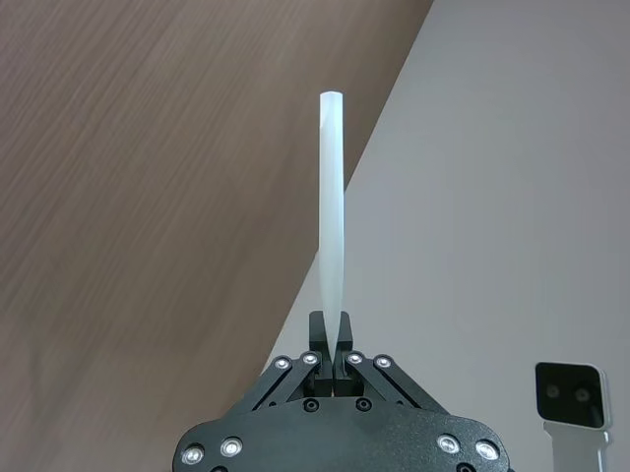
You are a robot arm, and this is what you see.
Input: Check if the surface at (493, 363) is closer to camera than the straw at (332, 197).
A) Yes
B) No
Output: B
Input: Camera-to-surface at (202, 150) range?
A) 0.400 meters
B) 0.800 meters
Output: A
Input: Which sits closer to the camera, the surface at (84, 116) or the surface at (428, 109), in this frame?
A) the surface at (84, 116)
B) the surface at (428, 109)
Output: A
Input: Can you tell how far the surface at (24, 196) is from the camera?
A) 0.129 meters
B) 0.255 meters
Output: B
Input: What's the spatial distance between the surface at (141, 245) and the surface at (428, 109)?
A) 0.620 meters
B) 1.348 meters
Output: A
Input: Ranking the surface at (141, 245) and the surface at (522, 250) by distance from the camera, which comes out farther?
A) the surface at (522, 250)
B) the surface at (141, 245)
Output: A
Input: What's the distance between the straw at (332, 197) and the surface at (84, 116)?
A) 0.071 meters
B) 0.212 meters
C) 0.366 meters
D) 0.122 meters
Output: B
